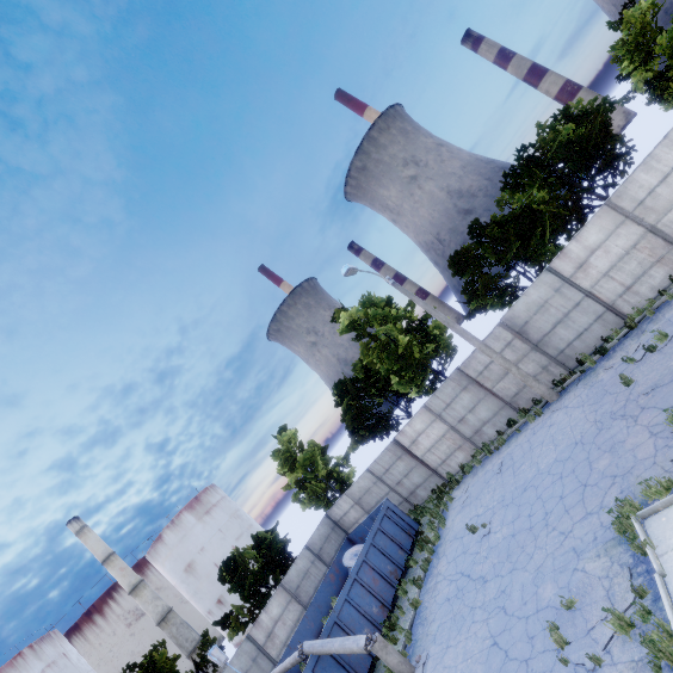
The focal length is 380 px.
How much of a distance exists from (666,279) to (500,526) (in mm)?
11017

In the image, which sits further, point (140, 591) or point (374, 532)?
point (140, 591)

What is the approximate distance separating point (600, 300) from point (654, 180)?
4379 millimetres

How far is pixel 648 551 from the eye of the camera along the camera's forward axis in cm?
732

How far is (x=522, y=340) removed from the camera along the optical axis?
17247 millimetres

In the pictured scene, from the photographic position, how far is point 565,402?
15.4 m

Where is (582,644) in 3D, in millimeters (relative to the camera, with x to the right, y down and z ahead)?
(4708, 5917, 7216)

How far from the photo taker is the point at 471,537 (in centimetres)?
1410

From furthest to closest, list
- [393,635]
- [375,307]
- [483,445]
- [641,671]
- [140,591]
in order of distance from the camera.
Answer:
[140,591] > [375,307] > [483,445] > [393,635] > [641,671]

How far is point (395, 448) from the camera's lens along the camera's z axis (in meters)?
21.7

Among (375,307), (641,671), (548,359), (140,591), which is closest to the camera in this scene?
(641,671)

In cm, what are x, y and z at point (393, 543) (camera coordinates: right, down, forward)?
(267, 985, 1777)

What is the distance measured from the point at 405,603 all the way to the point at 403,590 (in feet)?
1.59

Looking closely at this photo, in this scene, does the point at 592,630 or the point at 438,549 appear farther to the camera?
the point at 438,549

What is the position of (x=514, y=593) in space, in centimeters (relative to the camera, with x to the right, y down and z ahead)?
(467, 677, 989)

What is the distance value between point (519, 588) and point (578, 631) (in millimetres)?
2460

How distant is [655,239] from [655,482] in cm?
1013

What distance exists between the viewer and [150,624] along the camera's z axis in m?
67.2

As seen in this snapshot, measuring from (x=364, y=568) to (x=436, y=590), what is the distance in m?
3.52

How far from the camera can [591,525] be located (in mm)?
9329

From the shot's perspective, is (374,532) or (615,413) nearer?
(615,413)

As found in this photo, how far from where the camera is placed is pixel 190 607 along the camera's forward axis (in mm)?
72304

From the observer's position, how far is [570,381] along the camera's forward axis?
16231 millimetres
